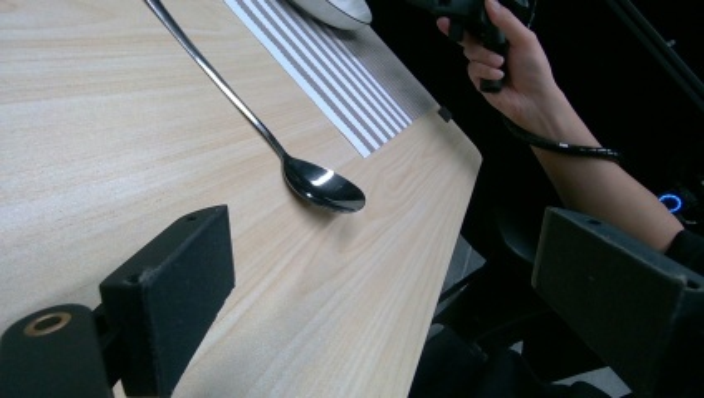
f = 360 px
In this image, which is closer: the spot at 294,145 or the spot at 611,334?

The spot at 611,334.

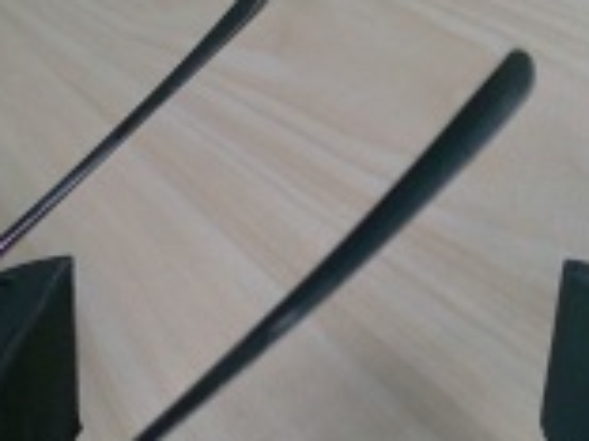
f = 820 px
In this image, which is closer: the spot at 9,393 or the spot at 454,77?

The spot at 9,393.

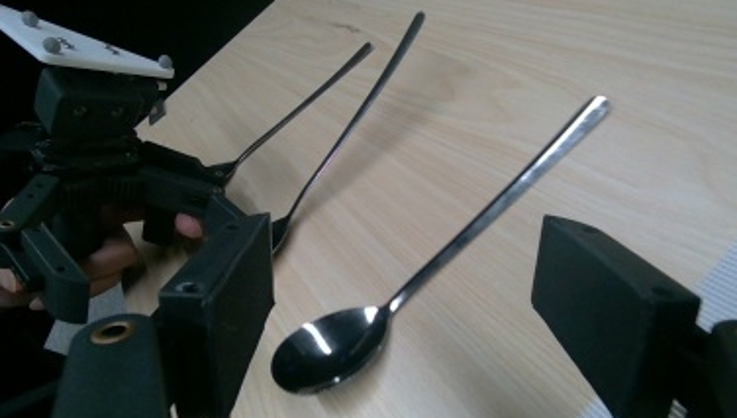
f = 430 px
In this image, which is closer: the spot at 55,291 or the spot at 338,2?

The spot at 55,291.

